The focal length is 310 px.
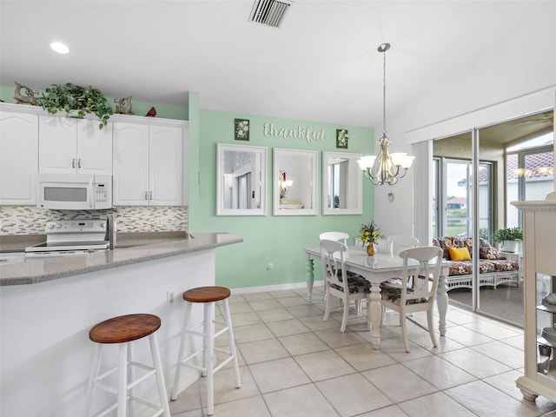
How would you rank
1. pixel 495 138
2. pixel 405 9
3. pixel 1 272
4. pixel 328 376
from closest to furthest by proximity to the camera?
pixel 1 272 → pixel 328 376 → pixel 405 9 → pixel 495 138

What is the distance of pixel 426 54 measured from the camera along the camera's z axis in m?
3.56

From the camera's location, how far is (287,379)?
232cm

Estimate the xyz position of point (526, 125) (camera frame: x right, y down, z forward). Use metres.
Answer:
(2.70, -0.90, 3.31)

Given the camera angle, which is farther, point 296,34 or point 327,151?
point 327,151

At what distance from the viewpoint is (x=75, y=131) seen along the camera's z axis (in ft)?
11.4

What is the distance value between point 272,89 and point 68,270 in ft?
11.2

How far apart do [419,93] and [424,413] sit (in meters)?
3.97

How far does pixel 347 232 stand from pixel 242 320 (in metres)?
2.51

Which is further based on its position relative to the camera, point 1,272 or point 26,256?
point 26,256

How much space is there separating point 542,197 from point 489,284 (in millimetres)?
1418

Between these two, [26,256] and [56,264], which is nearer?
[56,264]

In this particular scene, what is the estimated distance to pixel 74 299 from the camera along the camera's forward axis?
1481 millimetres

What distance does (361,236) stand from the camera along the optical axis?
3461 mm

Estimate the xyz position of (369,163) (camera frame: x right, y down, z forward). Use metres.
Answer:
(1.00, -0.49, 3.33)

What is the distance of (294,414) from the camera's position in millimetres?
1920

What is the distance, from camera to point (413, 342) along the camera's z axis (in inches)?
116

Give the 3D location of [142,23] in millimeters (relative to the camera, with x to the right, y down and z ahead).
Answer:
(-1240, -1684, 2785)

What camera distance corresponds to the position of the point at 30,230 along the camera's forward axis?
11.7 ft

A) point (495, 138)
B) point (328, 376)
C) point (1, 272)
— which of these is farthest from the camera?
point (495, 138)

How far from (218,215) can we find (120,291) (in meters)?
2.74

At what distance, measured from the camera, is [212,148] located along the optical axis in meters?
4.43

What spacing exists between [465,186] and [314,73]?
9.59 ft
